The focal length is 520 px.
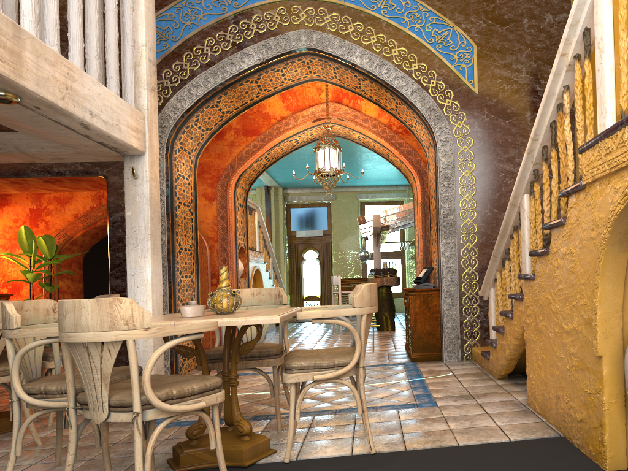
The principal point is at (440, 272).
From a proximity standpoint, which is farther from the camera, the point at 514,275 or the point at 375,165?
the point at 375,165

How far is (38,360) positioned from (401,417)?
8.64 ft

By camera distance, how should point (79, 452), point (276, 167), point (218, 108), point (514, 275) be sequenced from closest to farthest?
1. point (79, 452)
2. point (514, 275)
3. point (218, 108)
4. point (276, 167)

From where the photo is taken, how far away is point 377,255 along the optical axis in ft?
42.4

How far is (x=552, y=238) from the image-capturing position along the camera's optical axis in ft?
12.8

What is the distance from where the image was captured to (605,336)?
3118mm

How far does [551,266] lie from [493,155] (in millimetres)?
3881

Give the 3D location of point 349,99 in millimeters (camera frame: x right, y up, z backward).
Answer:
(-1814, 3389, -10181)

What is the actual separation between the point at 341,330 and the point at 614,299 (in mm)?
9713

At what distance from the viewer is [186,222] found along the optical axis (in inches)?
297

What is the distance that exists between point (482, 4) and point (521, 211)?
4.16 metres

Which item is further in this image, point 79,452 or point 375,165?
point 375,165

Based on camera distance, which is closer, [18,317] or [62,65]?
[18,317]

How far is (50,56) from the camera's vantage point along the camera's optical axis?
3.46m

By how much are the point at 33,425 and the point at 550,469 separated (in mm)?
4037

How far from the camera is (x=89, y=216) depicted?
9.73m

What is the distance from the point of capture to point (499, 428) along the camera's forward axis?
403cm

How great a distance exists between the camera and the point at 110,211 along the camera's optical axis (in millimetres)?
6833

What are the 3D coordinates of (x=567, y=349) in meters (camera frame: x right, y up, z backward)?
(0.91, -0.54, -3.67)

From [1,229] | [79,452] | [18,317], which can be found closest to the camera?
[18,317]

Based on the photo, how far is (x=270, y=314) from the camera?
3.36m

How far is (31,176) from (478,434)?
6715mm

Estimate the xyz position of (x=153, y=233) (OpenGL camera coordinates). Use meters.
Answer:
(-2.72, 0.38, -4.95)
